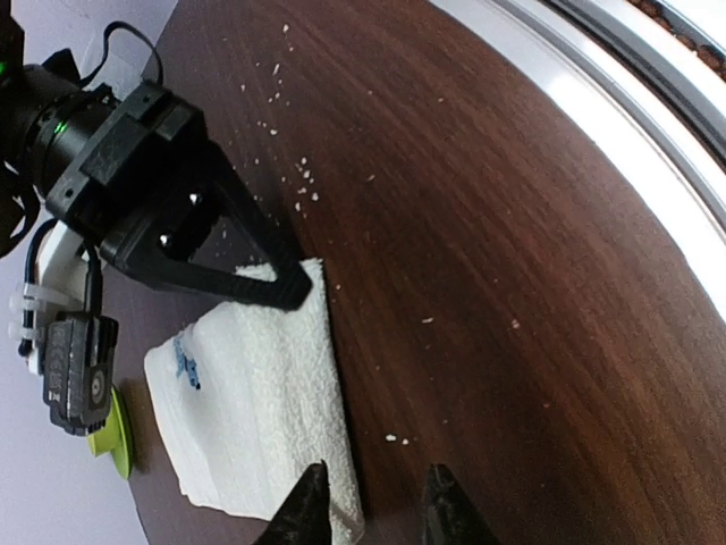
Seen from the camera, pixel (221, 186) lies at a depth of 14.7 centimetres.
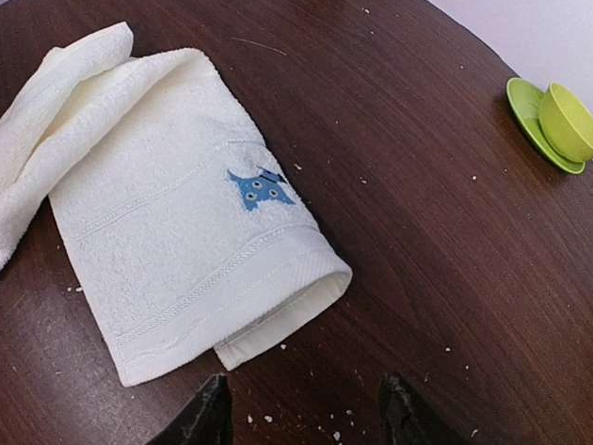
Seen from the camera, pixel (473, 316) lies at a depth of 19.6 centimetres.
